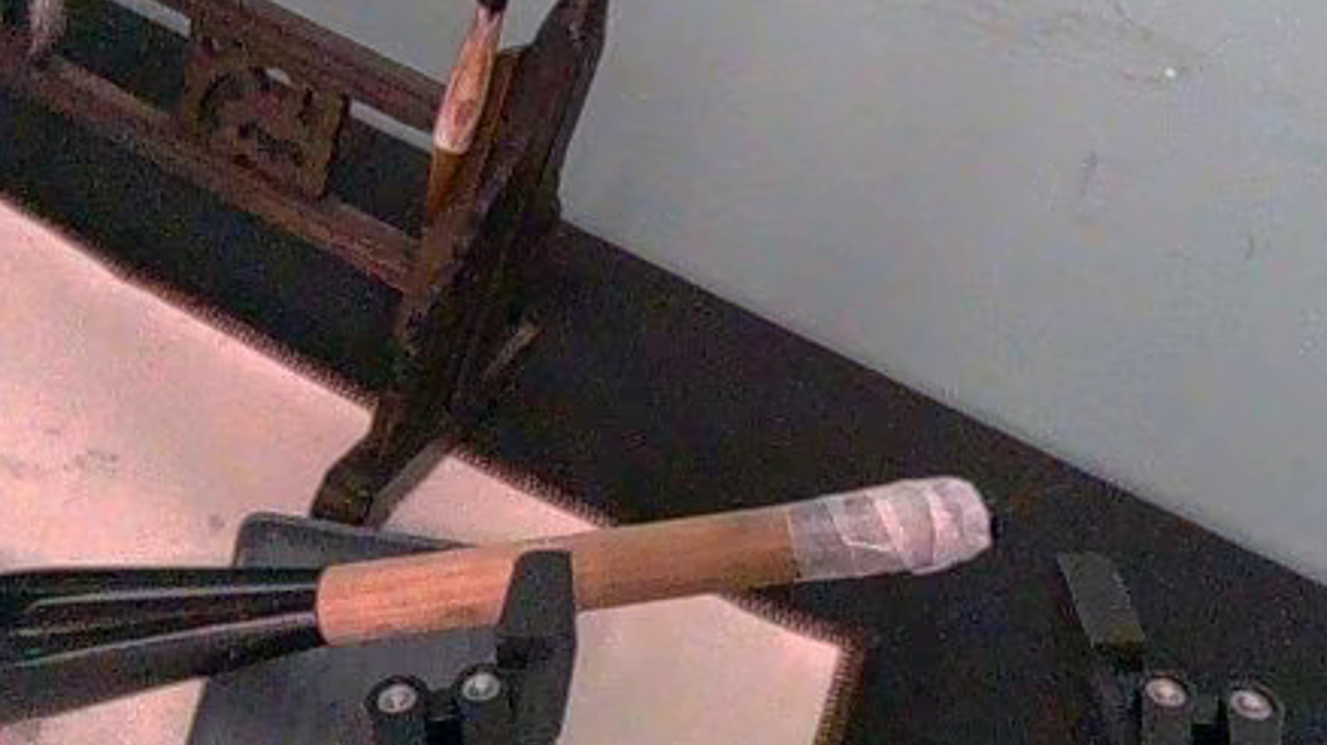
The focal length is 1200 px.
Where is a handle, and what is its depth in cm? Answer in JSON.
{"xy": [919, 528], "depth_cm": 20.0}
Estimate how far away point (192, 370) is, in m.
0.34
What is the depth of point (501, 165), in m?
0.29
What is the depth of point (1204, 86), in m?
0.41
